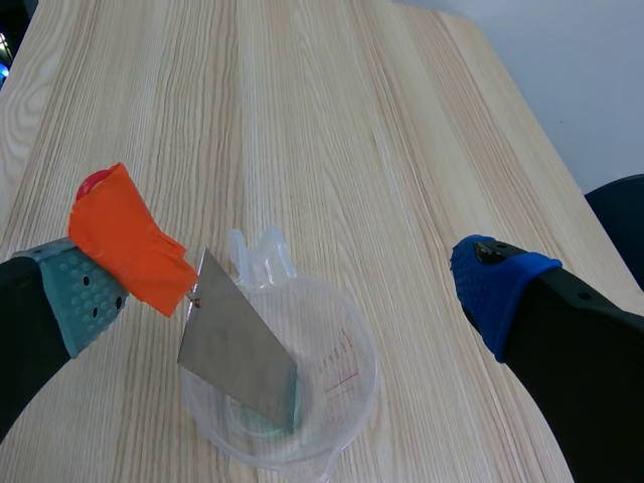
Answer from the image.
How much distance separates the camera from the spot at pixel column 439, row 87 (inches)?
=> Close to 19.8 inches.
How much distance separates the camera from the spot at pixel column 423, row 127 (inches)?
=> Close to 17.7 inches.
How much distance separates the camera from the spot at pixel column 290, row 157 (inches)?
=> Close to 14.6 inches.
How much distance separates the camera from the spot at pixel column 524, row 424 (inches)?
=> Close to 11.1 inches.
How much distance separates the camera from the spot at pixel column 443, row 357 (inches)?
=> Close to 11.7 inches.
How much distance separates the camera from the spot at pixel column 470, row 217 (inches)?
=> Close to 15.2 inches.
